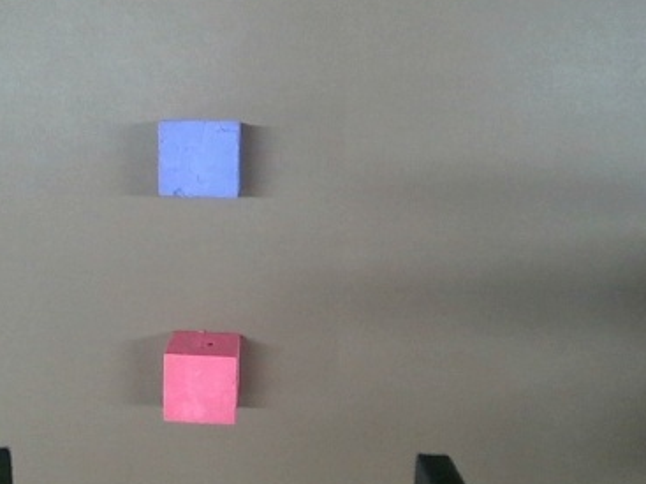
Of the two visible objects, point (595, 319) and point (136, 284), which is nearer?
point (136, 284)

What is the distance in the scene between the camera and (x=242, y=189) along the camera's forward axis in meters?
0.58

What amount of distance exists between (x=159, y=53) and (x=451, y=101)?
0.25 metres

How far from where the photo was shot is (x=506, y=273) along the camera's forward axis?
2.023 ft

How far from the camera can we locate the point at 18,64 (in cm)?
55.1

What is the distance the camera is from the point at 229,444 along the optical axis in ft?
2.05

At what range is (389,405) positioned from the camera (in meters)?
0.63

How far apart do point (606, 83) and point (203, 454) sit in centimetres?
48.1

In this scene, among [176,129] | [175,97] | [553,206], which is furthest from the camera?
[553,206]

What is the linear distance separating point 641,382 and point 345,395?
0.877 feet

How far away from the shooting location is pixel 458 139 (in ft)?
1.94

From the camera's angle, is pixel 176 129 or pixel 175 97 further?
pixel 175 97

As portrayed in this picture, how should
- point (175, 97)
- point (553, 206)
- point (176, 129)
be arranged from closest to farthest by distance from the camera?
1. point (176, 129)
2. point (175, 97)
3. point (553, 206)

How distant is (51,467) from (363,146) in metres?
0.41

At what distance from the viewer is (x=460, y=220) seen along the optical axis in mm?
605

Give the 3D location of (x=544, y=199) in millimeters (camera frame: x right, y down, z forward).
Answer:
(189, -37, 607)

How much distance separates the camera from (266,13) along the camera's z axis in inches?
22.05

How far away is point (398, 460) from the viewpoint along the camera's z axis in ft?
2.10

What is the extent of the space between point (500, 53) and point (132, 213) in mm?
339

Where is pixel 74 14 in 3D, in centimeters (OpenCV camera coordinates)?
(-20.7, -18.9, 54.7)

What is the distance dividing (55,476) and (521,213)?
48.7cm

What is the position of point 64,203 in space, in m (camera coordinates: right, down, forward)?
(-0.225, -0.034, 0.574)

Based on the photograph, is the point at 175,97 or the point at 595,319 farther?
the point at 595,319
